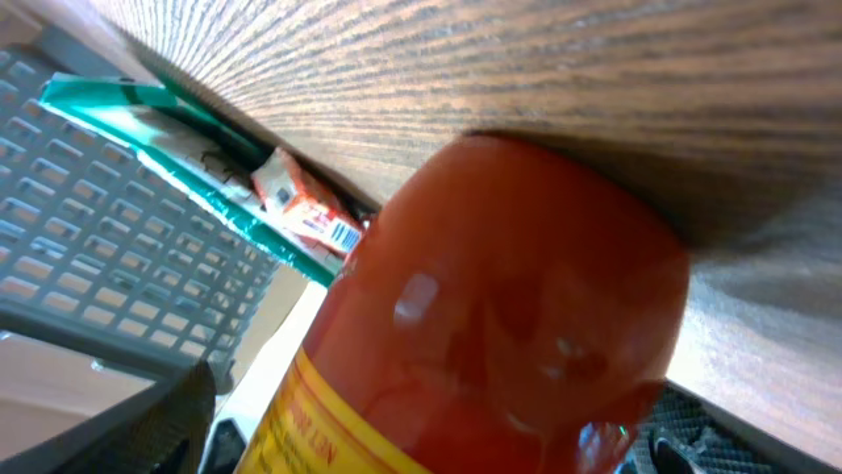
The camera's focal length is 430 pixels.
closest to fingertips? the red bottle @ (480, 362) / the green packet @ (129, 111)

red bottle

